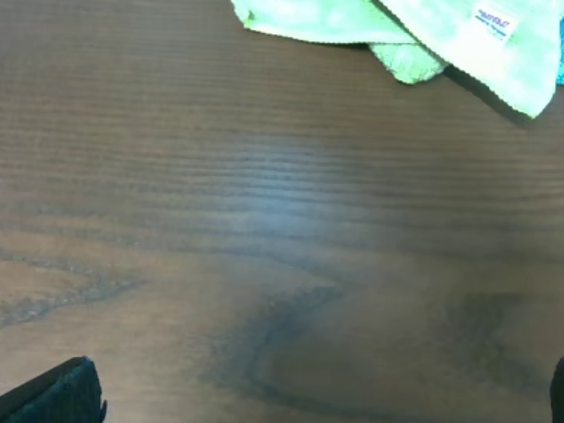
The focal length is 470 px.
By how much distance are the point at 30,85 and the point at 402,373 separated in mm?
215

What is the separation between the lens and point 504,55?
208 mm

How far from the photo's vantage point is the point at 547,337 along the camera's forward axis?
182 millimetres

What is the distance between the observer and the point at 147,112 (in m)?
0.229

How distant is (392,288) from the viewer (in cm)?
19.0

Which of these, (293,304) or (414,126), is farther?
(414,126)

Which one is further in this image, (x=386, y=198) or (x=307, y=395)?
(x=386, y=198)

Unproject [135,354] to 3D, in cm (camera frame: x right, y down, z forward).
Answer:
(-5.4, 5.3, 17.6)

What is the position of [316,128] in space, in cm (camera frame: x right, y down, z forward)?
(1.7, -4.1, 22.8)

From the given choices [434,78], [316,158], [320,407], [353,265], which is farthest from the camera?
[434,78]

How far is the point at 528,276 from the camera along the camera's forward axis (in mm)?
195

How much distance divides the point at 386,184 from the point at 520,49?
8.7cm

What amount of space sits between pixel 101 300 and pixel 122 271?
0.53 inches

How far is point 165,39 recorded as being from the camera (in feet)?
0.827

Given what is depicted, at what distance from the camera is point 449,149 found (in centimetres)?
22.5

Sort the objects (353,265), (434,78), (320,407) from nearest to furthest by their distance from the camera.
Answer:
(320,407) < (353,265) < (434,78)

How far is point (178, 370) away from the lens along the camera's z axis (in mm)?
173

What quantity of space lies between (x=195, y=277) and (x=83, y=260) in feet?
0.148

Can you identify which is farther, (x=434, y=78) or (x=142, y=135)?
(x=434, y=78)

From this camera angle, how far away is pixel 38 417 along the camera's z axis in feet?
0.256

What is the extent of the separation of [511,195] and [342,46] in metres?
0.120

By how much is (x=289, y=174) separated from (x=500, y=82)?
107 millimetres

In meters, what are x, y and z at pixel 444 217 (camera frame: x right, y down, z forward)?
(0.074, 0.003, 0.207)
